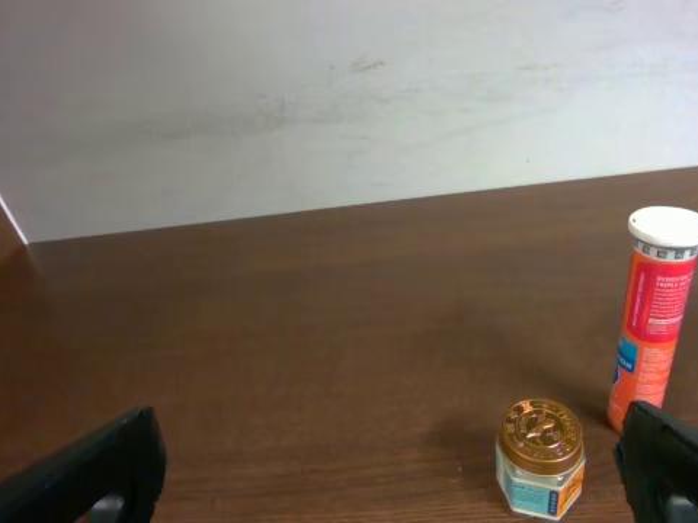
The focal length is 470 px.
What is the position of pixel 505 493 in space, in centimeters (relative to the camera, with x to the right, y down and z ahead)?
(8.2, 12.1, 23.8)

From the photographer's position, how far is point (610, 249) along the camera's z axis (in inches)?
17.16

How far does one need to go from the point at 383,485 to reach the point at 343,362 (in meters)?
0.115

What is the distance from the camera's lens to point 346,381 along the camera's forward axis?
35.1 cm

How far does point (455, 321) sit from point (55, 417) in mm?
319

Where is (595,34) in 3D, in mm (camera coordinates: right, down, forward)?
(282, -261, 511)

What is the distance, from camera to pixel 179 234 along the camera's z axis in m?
0.663

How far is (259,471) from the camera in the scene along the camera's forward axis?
0.974 feet

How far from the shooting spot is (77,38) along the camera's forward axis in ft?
1.925

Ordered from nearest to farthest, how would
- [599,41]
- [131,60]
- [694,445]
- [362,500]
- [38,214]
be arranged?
[694,445]
[362,500]
[599,41]
[131,60]
[38,214]

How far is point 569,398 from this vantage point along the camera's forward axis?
295mm

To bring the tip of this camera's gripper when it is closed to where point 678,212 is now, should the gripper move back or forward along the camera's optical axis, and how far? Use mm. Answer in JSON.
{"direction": "forward", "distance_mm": 120}

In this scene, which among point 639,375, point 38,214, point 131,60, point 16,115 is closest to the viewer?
point 639,375

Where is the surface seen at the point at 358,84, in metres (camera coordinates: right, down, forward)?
(0.013, -0.213, 0.572)

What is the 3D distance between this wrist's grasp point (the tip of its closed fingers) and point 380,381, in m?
0.255

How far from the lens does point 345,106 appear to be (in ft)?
1.923

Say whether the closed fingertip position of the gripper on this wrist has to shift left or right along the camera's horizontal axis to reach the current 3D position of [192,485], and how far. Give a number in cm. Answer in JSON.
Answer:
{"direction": "left", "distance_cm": 10.4}

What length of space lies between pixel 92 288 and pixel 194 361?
230 millimetres

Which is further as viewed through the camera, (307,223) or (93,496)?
(307,223)

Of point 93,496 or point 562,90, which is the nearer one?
point 93,496

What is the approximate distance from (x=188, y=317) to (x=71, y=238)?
14.13 inches

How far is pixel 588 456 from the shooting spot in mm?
257

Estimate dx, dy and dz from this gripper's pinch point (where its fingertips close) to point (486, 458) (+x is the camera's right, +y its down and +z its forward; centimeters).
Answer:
(7.2, 8.2, 17.6)

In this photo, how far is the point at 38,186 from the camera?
692 mm

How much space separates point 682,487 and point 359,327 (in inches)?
13.33

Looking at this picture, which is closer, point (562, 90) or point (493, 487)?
point (493, 487)

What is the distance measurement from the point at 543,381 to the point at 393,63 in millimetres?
407
